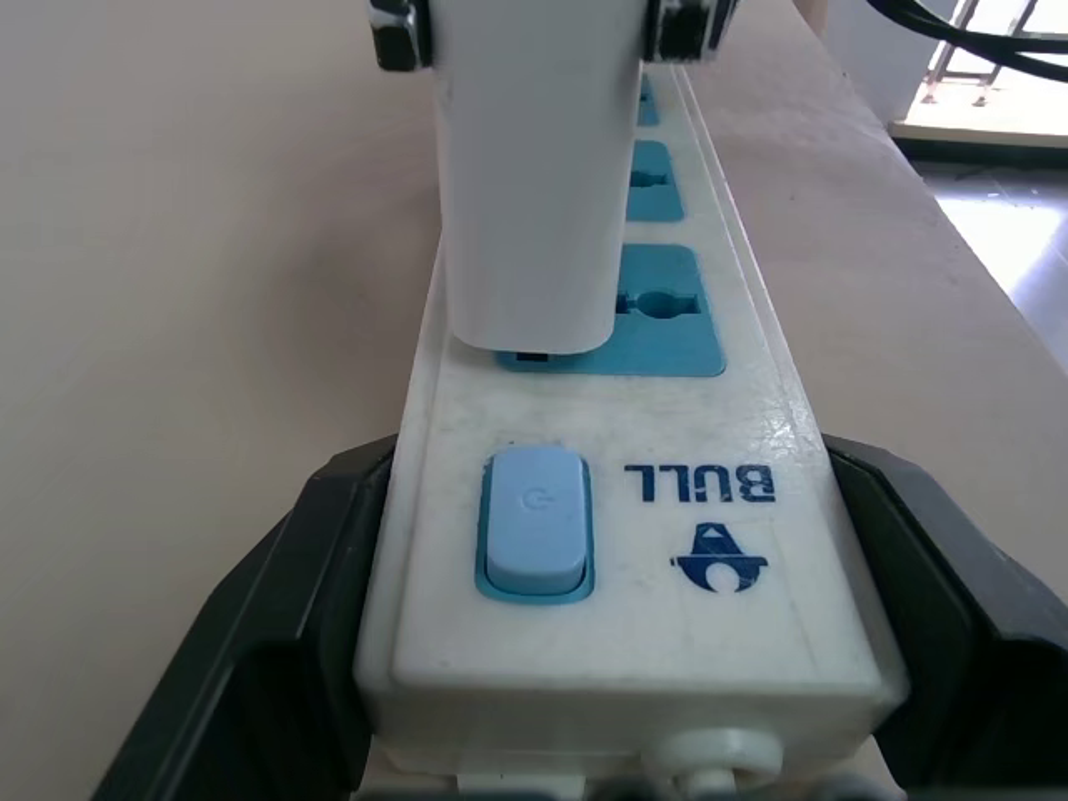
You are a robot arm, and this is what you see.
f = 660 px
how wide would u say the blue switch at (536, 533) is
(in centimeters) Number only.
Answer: 1.2
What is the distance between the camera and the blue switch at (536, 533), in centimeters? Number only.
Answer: 7.3
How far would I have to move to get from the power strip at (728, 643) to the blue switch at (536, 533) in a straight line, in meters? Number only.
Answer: 0.023
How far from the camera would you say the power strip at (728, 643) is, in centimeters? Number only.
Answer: 6.8
